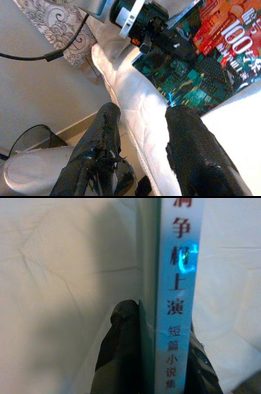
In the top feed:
Prompt: Give me the difference in range between the spot at pixel (124, 71) and the spot at pixel (30, 162), the first being farther. Give it in inches.
Response: About 4.9 inches further away.

Prompt: Find out if the book at pixel (204, 69) is farther than 4 inches from the camera
True or false?
Response: True.

Prompt: Find the depth of the spot at pixel (197, 16). Give it in inches.
Response: The depth is 8.6 inches.

Prompt: What's the length of the vector from the spot at pixel (197, 16) to the book at pixel (204, 69)? Give it in inches.
Response: They're about 2.8 inches apart.

Prompt: Taking the spot at pixel (250, 19) as the reference, how far behind it is the spot at pixel (56, 171) in depth? Give it in inches.
Response: The spot at pixel (56, 171) is 3.1 inches farther back.

Prompt: The spot at pixel (181, 124) — depth? Give it in inches.
Response: It's about 3.0 inches away.

